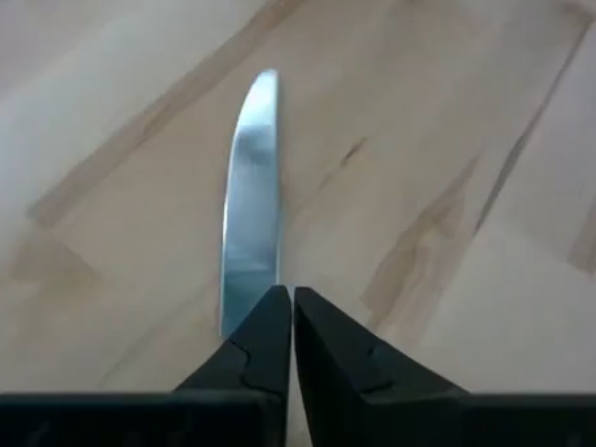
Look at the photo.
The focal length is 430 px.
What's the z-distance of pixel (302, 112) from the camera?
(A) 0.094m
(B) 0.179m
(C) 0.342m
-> (B)
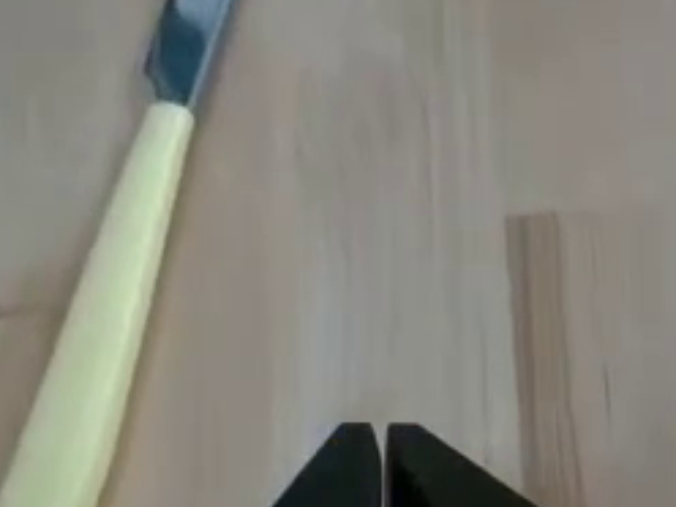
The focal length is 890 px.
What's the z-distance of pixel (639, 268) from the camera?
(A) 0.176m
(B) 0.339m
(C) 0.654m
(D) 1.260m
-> (A)
